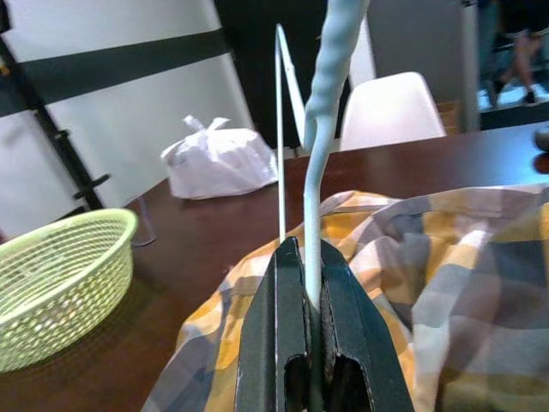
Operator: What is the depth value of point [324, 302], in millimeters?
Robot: It's roughly 79mm from the lens.
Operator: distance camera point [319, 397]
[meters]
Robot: 0.068m from the camera.
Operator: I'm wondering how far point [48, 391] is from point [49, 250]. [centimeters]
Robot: About 29.7cm.
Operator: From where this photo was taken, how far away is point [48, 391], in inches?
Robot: About 14.3in.
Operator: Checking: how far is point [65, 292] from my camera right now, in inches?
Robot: It's 15.6in away.
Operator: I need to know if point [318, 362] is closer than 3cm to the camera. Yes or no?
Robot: No.
